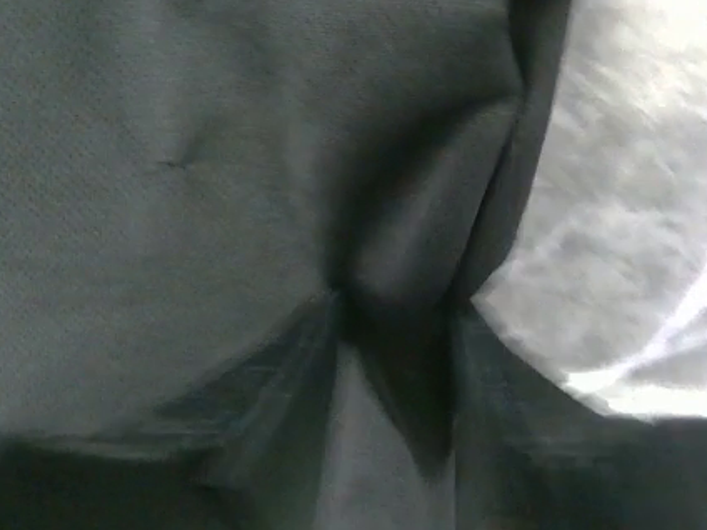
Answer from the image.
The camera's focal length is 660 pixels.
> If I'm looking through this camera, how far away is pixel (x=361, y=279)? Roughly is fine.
It's about 14 cm away.
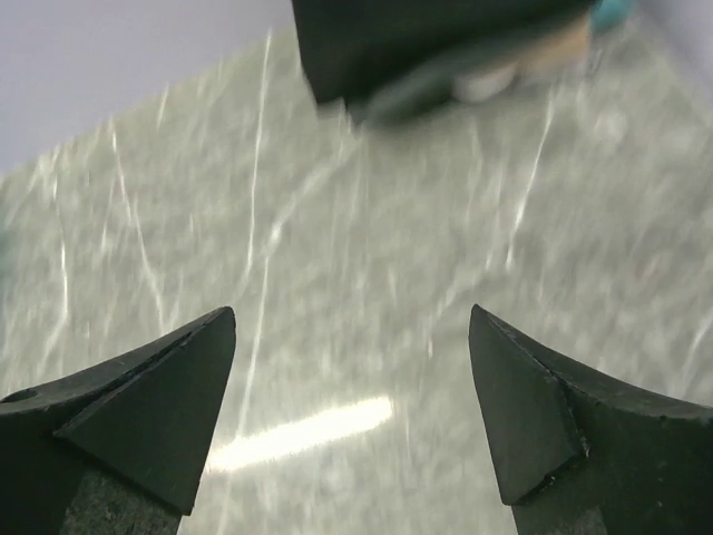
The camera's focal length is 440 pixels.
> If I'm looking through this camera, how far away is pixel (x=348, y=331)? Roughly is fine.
It's about 36 cm away.
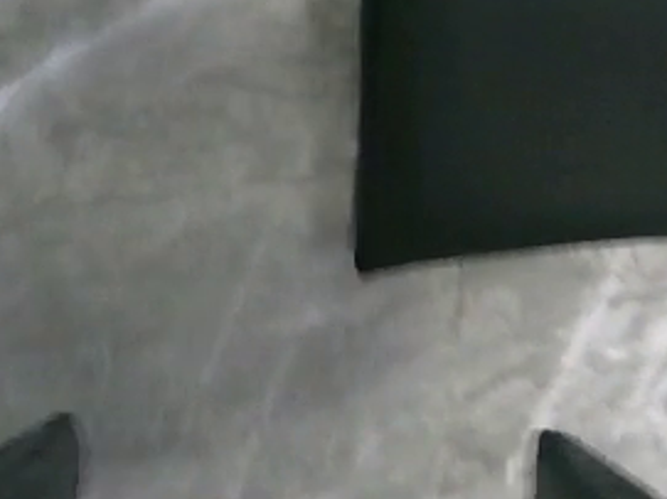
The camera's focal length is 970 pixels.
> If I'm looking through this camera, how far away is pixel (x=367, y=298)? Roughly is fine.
It's about 19 cm away.
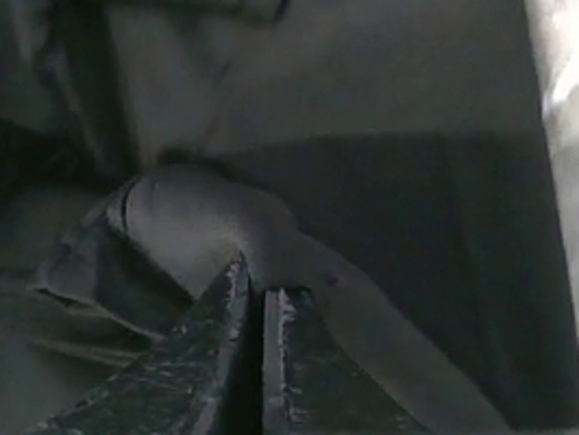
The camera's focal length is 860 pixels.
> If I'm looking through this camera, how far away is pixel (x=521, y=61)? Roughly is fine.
It's about 20 cm away.
